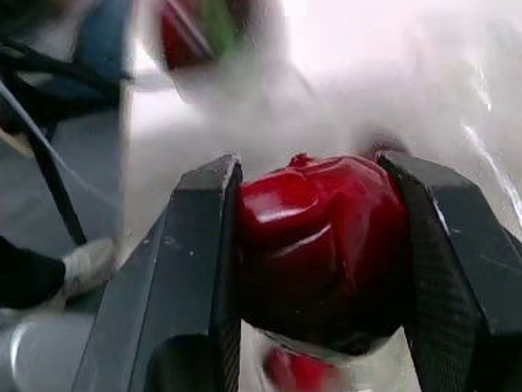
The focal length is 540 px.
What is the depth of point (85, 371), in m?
0.057
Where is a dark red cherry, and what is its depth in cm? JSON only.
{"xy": [318, 248], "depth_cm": 7.5}
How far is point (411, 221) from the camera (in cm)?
7.9
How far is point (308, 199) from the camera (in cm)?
7.7
